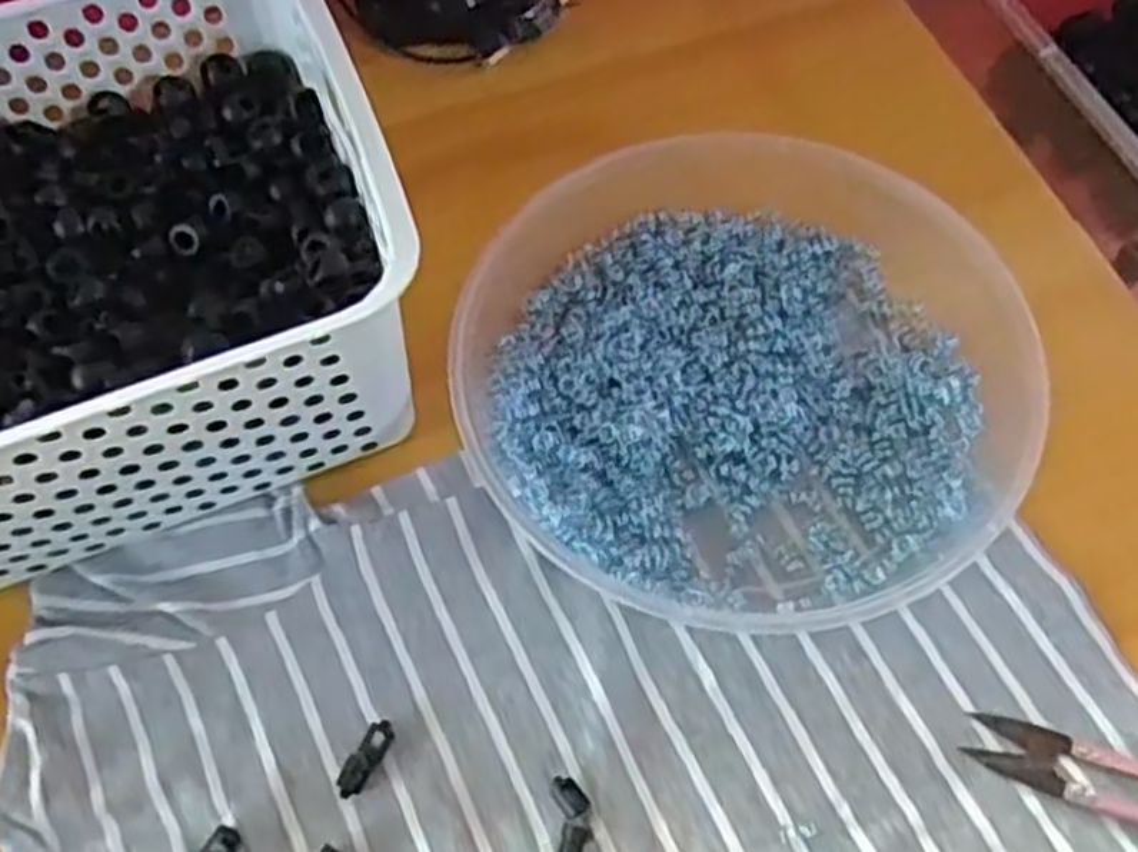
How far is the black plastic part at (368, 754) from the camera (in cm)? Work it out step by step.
Opposite edges: (389, 722), (339, 795)
True size ≈ 3.2 cm
Size in the image = sqrt((389 - 339)^2 + (795 - 722)^2) = 88 px
Focal length ≈ 1070 px
Depth = focal length * true size / size in the image = 1070 * 3.2 / 88 = 38.9 cm
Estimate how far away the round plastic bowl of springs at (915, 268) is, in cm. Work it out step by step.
Opposite edges: (450, 383), (1051, 383)
True size ≈ 24.5 cm
Size in the image = 1051 - 450 = 601 px
Depth = focal length * true size / size in the image = 1070 * 24.5 / 601 = 43.6 cm
